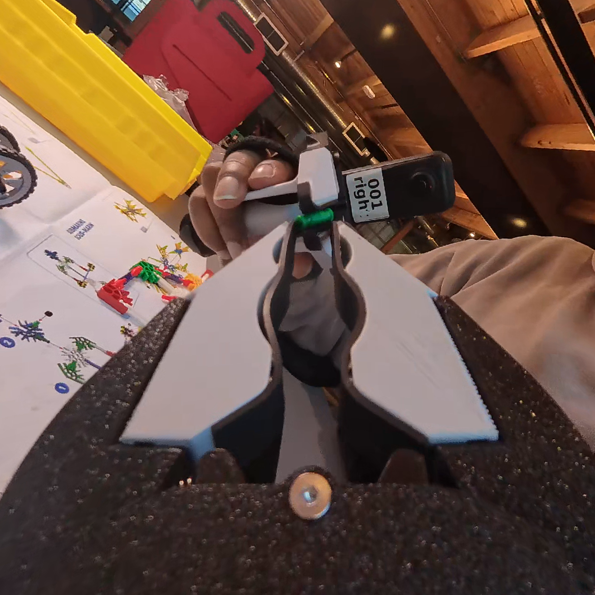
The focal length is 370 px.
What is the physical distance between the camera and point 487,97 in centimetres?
386.5

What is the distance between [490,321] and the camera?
0.341 metres

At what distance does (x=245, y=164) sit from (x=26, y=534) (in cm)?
17.4

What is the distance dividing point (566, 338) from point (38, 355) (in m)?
0.353

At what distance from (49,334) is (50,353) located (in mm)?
13

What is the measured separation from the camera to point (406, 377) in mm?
75

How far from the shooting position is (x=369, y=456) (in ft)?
0.256

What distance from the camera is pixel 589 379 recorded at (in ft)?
0.833

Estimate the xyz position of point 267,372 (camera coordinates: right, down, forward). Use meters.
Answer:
(-0.005, 0.015, 0.077)

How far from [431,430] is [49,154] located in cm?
44.0

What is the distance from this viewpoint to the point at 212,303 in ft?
0.316

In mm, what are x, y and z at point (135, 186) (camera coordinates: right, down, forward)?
(-211, -150, 489)

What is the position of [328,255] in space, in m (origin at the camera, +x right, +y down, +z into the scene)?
(0.015, -0.020, 0.167)

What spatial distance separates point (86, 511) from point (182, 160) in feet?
1.579

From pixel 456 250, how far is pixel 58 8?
654mm

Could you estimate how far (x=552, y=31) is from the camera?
236.8 centimetres

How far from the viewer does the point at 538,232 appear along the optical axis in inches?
181.24

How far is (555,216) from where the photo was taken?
448.6 cm
